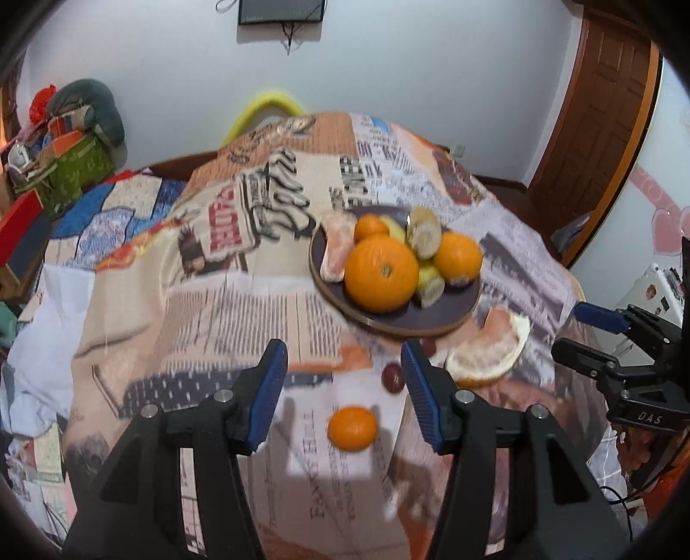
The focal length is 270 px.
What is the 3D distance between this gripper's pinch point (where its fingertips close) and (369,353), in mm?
97

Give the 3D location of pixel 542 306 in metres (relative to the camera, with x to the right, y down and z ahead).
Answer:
(0.259, 0.038, 0.278)

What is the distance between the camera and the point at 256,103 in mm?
1086

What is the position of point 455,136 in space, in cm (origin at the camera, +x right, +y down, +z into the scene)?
(74.7, -96.6, 152.0)

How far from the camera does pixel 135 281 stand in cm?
24.1

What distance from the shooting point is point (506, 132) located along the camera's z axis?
5.012ft

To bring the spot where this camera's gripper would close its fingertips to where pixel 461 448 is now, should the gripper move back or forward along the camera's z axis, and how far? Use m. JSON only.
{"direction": "back", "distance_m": 0.078}

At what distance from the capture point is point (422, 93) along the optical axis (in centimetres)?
124.5

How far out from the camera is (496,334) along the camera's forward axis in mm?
223

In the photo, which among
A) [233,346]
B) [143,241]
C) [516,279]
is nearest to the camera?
[233,346]

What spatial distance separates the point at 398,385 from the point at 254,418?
5.76 inches

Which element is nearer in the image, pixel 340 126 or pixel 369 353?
pixel 369 353

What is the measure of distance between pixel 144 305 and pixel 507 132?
7.425 feet

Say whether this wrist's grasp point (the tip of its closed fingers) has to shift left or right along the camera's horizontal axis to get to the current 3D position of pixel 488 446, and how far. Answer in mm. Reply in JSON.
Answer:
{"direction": "right", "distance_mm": 37}

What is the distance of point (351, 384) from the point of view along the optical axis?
198 millimetres

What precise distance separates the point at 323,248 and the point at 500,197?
6.773ft

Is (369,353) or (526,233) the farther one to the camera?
(526,233)

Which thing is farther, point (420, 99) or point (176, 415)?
point (420, 99)

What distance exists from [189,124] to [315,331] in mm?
1457

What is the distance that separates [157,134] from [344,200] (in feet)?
4.539

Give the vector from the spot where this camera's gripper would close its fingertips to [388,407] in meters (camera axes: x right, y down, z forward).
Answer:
(0.033, 0.066, 0.055)

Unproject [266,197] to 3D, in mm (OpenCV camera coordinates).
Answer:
(-118, -119, 369)

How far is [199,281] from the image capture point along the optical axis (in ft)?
0.778

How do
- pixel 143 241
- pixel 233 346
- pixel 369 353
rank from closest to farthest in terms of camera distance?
pixel 233 346 → pixel 369 353 → pixel 143 241

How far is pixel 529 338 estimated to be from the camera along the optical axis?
9.38 inches

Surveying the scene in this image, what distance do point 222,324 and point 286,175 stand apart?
29.8cm

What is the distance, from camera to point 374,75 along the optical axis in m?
1.127
